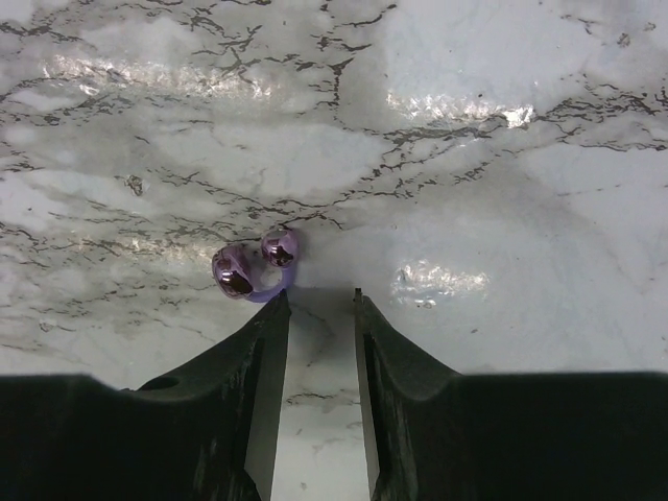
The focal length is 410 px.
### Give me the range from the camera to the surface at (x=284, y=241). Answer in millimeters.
About 142 millimeters

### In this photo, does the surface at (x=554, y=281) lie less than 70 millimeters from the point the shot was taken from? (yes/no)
No

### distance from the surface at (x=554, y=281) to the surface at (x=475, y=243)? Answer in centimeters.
About 3.4 centimeters

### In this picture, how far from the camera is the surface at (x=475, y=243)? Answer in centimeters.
About 14.6 centimeters

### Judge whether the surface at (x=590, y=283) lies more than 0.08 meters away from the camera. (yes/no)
Yes

